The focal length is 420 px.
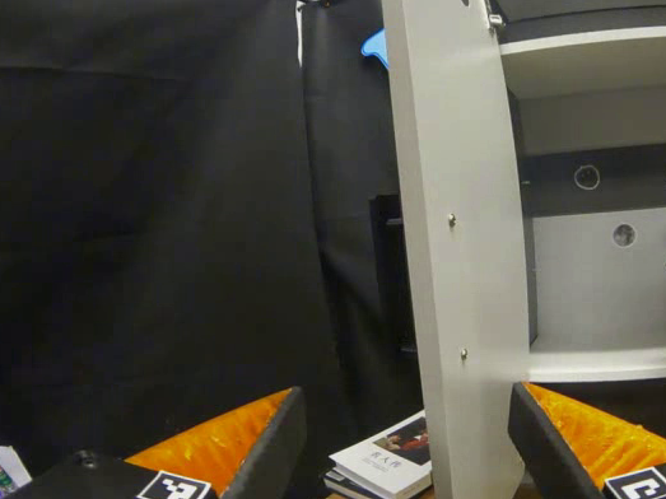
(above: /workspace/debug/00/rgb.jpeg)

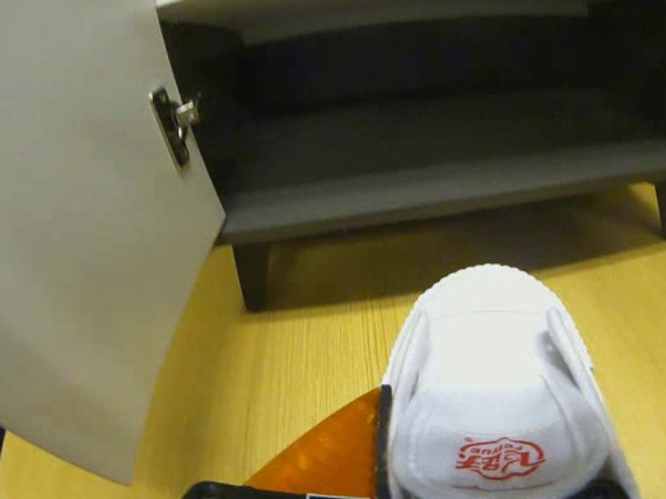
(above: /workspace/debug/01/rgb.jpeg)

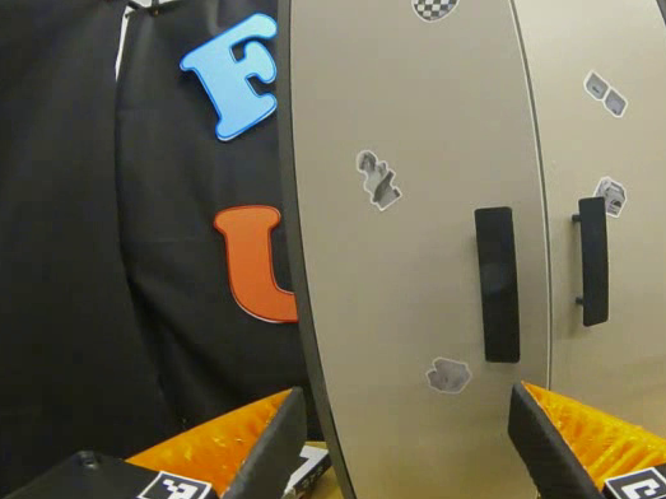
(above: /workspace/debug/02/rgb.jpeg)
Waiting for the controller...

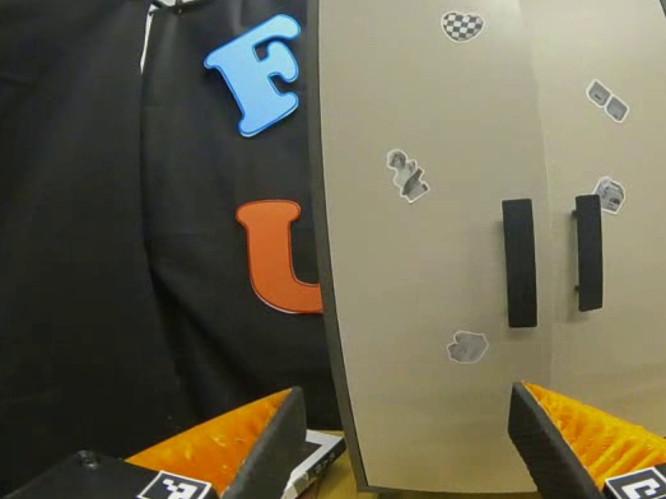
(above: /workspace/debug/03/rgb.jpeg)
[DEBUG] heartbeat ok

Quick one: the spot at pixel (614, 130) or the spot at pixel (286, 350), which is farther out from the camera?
the spot at pixel (286, 350)
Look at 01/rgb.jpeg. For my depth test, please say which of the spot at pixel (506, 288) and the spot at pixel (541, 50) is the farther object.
the spot at pixel (541, 50)
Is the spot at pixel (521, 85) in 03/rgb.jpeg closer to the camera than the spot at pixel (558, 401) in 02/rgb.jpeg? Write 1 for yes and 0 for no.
0
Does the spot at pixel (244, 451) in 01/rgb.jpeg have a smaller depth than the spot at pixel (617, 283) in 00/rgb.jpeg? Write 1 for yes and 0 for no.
1
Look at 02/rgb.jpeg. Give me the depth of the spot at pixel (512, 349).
12.2 inches
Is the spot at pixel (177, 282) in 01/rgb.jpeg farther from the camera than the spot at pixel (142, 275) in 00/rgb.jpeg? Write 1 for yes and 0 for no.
0
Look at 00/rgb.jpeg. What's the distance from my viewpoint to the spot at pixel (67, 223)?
25.7 inches
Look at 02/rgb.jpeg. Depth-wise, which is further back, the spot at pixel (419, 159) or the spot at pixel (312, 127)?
the spot at pixel (312, 127)
